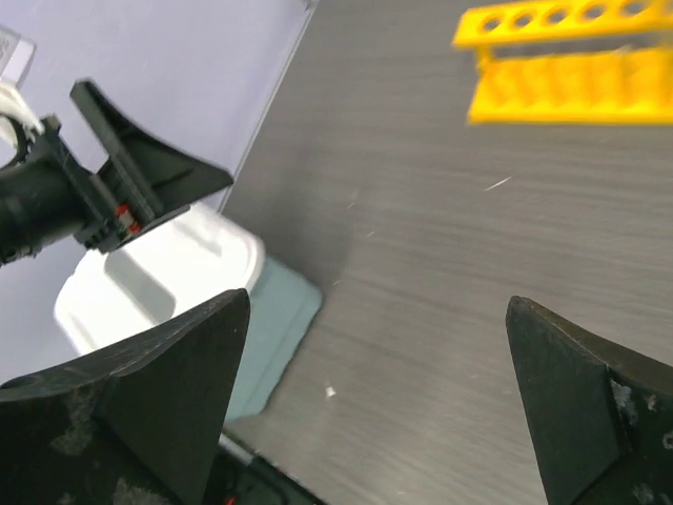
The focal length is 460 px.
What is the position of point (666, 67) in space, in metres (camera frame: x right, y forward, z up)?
(0.275, 0.351, 0.155)

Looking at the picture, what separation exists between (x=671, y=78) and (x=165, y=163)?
16.46 inches

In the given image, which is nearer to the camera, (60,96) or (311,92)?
(60,96)

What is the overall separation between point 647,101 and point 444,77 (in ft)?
0.796

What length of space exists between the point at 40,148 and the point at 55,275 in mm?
402

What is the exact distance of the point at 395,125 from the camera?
1.919ft

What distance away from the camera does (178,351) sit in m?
0.105

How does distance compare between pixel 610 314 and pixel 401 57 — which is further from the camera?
pixel 401 57

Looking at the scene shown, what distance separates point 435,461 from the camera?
41.6 centimetres

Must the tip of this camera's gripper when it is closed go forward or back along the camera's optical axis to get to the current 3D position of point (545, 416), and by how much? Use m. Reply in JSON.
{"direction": "back", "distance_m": 0.039}

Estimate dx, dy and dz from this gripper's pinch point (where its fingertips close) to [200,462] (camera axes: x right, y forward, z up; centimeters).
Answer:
(-4.7, -3.1, -3.6)

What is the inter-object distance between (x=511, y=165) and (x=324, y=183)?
0.836 feet

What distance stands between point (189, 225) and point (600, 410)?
0.479 meters

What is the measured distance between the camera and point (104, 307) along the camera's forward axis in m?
0.555

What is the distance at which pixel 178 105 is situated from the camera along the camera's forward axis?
0.738 m

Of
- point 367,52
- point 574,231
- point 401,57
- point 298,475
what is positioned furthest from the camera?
point 367,52

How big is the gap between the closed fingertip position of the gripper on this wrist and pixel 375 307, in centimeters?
36.6

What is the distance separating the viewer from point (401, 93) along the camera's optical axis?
59.9cm

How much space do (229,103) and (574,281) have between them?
63.4 centimetres

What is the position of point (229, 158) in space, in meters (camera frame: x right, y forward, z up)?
(-0.184, 0.819, 0.165)

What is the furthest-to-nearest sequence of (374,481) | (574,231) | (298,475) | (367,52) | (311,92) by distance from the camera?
1. (311,92)
2. (367,52)
3. (298,475)
4. (374,481)
5. (574,231)

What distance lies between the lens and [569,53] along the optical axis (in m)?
0.474

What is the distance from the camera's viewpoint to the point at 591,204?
0.408m

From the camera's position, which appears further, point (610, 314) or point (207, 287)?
point (207, 287)

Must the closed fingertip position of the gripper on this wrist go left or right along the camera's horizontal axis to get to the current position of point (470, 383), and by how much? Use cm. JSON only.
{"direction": "right", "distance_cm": 11.5}

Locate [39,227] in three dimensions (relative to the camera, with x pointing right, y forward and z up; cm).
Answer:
(-19.7, 32.4, 1.6)

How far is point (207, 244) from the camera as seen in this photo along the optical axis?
0.482 metres
